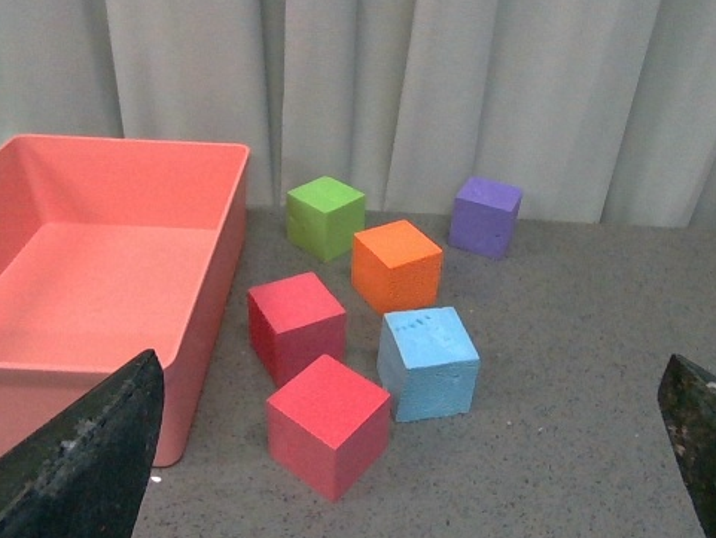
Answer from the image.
fingertips—the speckled blue block at [427, 364] distance (centimeters)? ~32.5 centimetres
